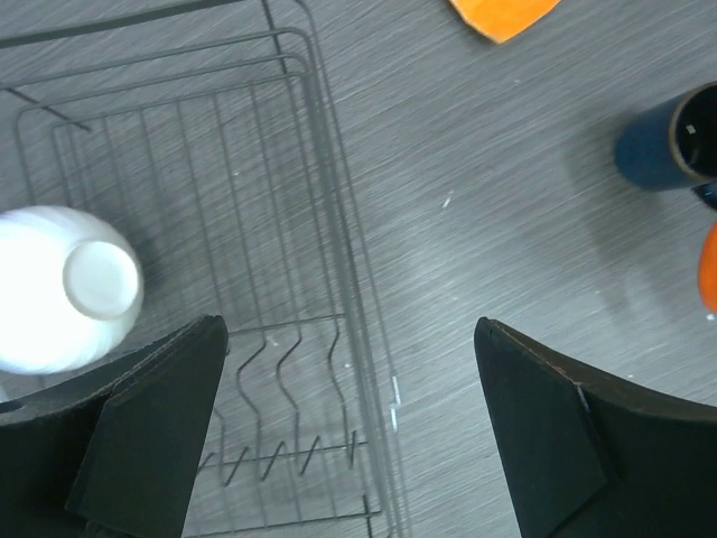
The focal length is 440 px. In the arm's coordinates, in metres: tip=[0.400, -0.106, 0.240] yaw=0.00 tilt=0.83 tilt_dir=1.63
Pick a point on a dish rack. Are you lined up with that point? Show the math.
Dish rack: at (199, 145)
Going straight down, the gripper lands at: (367, 281)
Offset right in the picture ~ -0.140 m
Offset up in the picture ~ 0.113 m
Picture right, in the arm's axes = (cos(yaw), sin(yaw)) = (cos(0.00), sin(0.00)) = (1.000, 0.000)
Picture up, in the arm's axes = (-sin(yaw), cos(yaw)) = (0.000, 1.000)
Move = offset right * picture right + offset up * picture up = -0.140 * (1.000, 0.000) + 0.113 * (0.000, 1.000) = (-0.140, 0.113) m
Goal = tip + move = (0.400, -0.106) + (-0.140, 0.113) = (0.260, 0.007) m
Distance to move = sqrt((-0.140)**2 + 0.113**2) = 0.180 m
Lined up (within 0.02 m)? 0.180 >= 0.02, so no
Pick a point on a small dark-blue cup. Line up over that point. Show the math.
Small dark-blue cup: at (666, 150)
Going straight down, the gripper lands at: (367, 281)
Offset right in the picture ~ 0.197 m
Offset up in the picture ~ 0.091 m
Picture right, in the arm's axes = (cos(yaw), sin(yaw)) = (cos(0.00), sin(0.00)) = (1.000, 0.000)
Picture up, in the arm's axes = (-sin(yaw), cos(yaw)) = (0.000, 1.000)
Move = offset right * picture right + offset up * picture up = 0.197 * (1.000, 0.000) + 0.091 * (0.000, 1.000) = (0.197, 0.091) m
Goal = tip + move = (0.400, -0.106) + (0.197, 0.091) = (0.597, -0.015) m
Distance to move = sqrt(0.197**2 + 0.091**2) = 0.217 m
Lined up already (within 0.02 m)? 0.217 >= 0.02, so no
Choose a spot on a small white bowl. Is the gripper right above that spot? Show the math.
Small white bowl: at (71, 274)
Going straight down, the gripper lands at: (367, 281)
Offset right in the picture ~ -0.178 m
Offset up in the picture ~ 0.010 m
Picture right, in the arm's axes = (cos(yaw), sin(yaw)) = (cos(0.00), sin(0.00)) = (1.000, 0.000)
Picture up, in the arm's axes = (-sin(yaw), cos(yaw)) = (0.000, 1.000)
Move = offset right * picture right + offset up * picture up = -0.178 * (1.000, 0.000) + 0.010 * (0.000, 1.000) = (-0.178, 0.010) m
Goal = tip + move = (0.400, -0.106) + (-0.178, 0.010) = (0.222, -0.096) m
Distance to move = sqrt((-0.178)**2 + 0.010**2) = 0.178 m
Lined up (within 0.02 m)? 0.178 >= 0.02, so no
